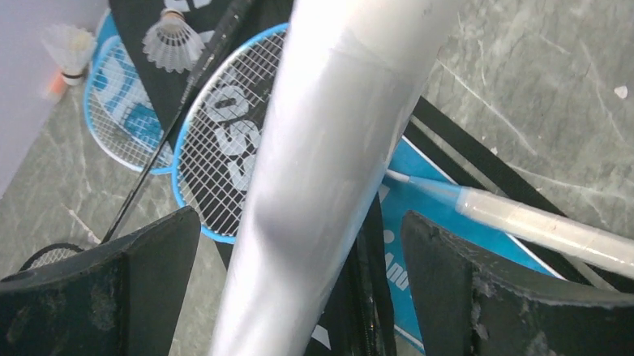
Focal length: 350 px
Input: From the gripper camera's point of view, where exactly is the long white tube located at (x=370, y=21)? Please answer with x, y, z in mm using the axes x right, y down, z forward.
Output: 20, -53, 121
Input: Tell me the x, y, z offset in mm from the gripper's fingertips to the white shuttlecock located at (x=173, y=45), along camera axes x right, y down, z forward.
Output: -156, -167, 257
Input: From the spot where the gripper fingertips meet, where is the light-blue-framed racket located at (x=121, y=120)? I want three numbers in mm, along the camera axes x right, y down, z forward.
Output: -241, -86, 298
